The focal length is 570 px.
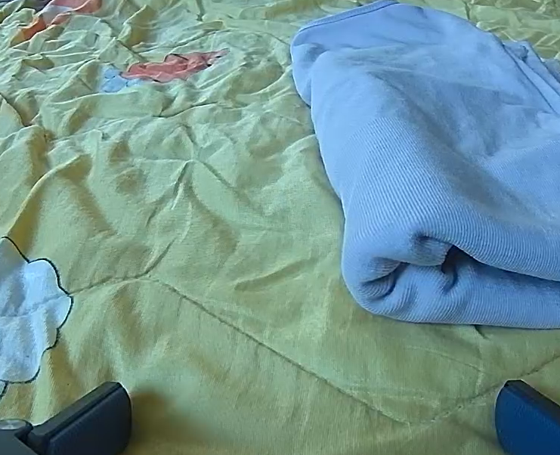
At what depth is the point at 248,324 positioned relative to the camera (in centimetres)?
16.8

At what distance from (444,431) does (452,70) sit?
206 millimetres

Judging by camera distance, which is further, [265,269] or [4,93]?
[4,93]

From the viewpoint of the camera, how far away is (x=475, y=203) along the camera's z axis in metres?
0.16

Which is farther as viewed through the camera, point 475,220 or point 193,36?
point 193,36

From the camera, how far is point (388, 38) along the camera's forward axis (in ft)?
1.10

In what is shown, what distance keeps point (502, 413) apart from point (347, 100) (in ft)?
0.46

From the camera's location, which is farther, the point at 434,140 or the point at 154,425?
the point at 434,140

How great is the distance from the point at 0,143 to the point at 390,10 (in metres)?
0.25

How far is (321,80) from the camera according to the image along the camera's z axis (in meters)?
0.25

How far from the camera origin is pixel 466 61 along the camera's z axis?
28.9 cm

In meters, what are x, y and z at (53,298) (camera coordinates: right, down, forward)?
(-0.075, 0.023, 0.176)

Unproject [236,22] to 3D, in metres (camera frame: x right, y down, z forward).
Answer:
(-0.036, -0.164, 0.434)

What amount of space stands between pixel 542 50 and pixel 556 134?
217 mm

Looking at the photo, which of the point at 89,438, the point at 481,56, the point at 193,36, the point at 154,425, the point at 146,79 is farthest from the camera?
the point at 193,36

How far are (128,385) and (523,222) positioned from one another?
0.407ft

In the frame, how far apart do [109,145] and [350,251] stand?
148 millimetres

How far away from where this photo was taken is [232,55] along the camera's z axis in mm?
367

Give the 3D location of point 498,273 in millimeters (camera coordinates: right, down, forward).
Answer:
(65, 13, 161)

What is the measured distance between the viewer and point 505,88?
0.27 meters

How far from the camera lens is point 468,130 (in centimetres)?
21.9

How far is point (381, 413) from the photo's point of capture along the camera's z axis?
14.0 centimetres

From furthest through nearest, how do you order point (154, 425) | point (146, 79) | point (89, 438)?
point (146, 79)
point (154, 425)
point (89, 438)
